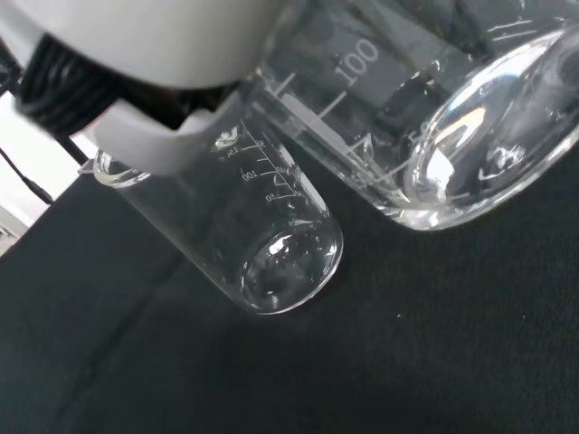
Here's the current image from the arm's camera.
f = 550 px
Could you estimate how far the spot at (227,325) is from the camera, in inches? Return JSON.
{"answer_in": 10.4}
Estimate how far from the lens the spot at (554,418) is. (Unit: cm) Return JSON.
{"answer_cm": 16.2}
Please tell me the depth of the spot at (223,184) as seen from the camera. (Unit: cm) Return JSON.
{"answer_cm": 22.1}
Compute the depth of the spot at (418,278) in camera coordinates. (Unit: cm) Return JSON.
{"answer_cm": 22.3}
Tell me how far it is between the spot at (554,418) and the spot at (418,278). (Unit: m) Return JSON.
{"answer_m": 0.074}
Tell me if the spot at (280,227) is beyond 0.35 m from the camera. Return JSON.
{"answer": false}
